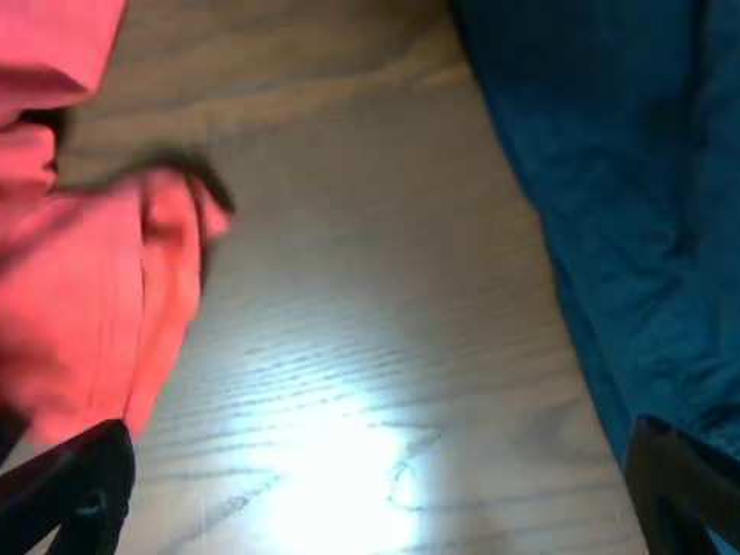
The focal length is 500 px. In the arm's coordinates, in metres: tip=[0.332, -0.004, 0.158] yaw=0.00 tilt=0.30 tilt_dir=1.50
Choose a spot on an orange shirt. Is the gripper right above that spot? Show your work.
Orange shirt: pixel (25, 293)
Spot straight below the gripper: (369, 300)
Offset right in the picture ≈ -0.178 m
Offset up in the picture ≈ 0.003 m
Picture right, in the arm's axes = (cos(yaw), sin(yaw)) = (cos(0.00), sin(0.00)) = (1.000, 0.000)
Picture up, in the arm's axes = (-sin(yaw), cos(yaw)) = (0.000, 1.000)
Move = offset right × picture right + offset up × picture up = -0.178 × (1.000, 0.000) + 0.003 × (0.000, 1.000) = (-0.178, 0.003) m
Target = tip + move = (0.332, -0.004) + (-0.178, 0.003) = (0.154, -0.001) m
Length of the move = √((-0.178)² + 0.003²) = 0.178 m
Lined up (within 0.02 m)? 0.178 ≥ 0.02, so no
